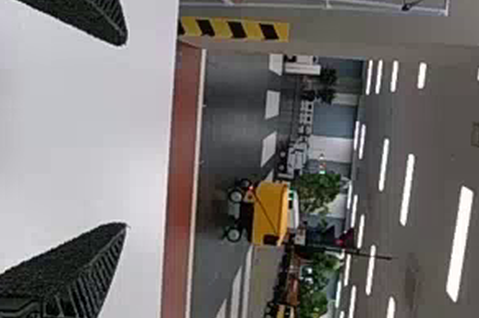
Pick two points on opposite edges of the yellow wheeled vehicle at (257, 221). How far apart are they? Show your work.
Real size: about 74.1 cm
Opposite edges: (255, 243), (261, 182)
Size in the image = sqrt((261 - 255)^2 + (243 - 182)^2) = 61 px
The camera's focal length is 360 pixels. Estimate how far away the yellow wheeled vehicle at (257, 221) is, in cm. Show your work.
Distance from the camera = focal length * real size / size in the image = 360 * 74.1 / 61 = 437.3 cm
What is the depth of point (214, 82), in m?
3.596
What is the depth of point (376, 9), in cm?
189.3
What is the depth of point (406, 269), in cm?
583.1
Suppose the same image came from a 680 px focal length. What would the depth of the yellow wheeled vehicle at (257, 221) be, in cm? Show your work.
Distance from the camera = focal length * real size / size in the image = 680 * 74.1 / 61 = 826.0 cm
